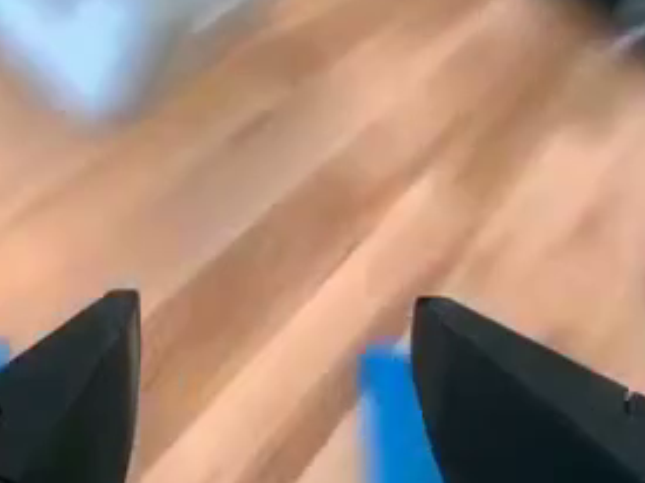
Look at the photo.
By my estimate, the spot at pixel 99,237 is 0.325m from the camera.
Along the camera's viewing axis, the spot at pixel 163,296 is 0.325m out.
The camera is separated from the spot at pixel 97,5 by 0.320m.
The spot at pixel 287,188 and the spot at pixel 545,36 are 0.359m apart.
The distance between the lens and the spot at pixel 275,357 is 0.337m.
The spot at pixel 275,357 and the spot at pixel 163,296 are 0.056m apart.
